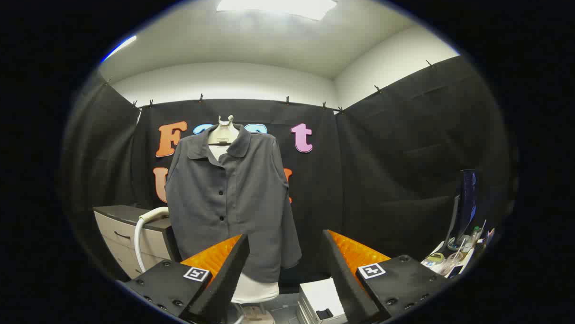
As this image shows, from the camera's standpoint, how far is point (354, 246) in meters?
0.102

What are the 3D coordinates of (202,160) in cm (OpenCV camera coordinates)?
(-30.3, -1.0, 49.5)

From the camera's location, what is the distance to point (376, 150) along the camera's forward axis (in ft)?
3.587

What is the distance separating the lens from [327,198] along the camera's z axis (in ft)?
4.040

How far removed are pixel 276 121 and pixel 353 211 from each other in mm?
1113

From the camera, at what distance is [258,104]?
51.54 inches

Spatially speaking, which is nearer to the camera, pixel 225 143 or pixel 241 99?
pixel 225 143

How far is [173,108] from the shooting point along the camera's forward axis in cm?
108.3

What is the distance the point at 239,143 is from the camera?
0.539 m

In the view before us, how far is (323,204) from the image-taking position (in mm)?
1207

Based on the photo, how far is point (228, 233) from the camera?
0.431 meters

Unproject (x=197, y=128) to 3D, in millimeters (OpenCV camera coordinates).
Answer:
(-737, -327, 1111)

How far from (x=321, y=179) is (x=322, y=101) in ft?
5.063

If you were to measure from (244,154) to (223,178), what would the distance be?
0.121m

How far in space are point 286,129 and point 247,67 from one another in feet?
5.228

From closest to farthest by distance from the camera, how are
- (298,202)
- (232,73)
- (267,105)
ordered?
(298,202)
(267,105)
(232,73)

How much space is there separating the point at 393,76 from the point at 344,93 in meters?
0.992

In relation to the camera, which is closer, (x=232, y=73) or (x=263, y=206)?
(x=263, y=206)

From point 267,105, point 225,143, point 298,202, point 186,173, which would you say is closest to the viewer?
point 186,173

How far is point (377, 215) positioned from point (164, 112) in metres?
2.098

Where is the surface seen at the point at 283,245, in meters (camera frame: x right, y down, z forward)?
(-0.013, 0.345, 0.490)

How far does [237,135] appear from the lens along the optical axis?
22.59 inches

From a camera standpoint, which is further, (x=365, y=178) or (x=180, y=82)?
(x=180, y=82)
